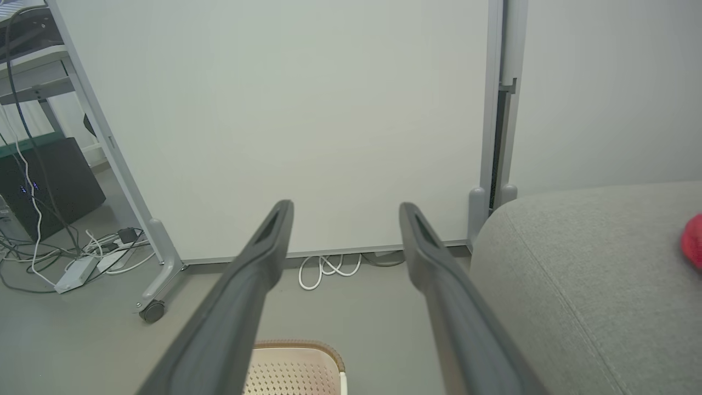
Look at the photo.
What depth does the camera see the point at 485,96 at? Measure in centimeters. I'd estimate 59.1 centimeters.
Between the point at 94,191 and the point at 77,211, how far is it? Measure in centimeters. About 20.6 centimeters.
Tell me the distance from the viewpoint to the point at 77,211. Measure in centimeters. Approximately 153.7 centimeters.
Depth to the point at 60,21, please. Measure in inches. 22.8 inches, roughly.
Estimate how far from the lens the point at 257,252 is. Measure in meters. Roughly 0.078 meters.
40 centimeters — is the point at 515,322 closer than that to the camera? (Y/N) Y
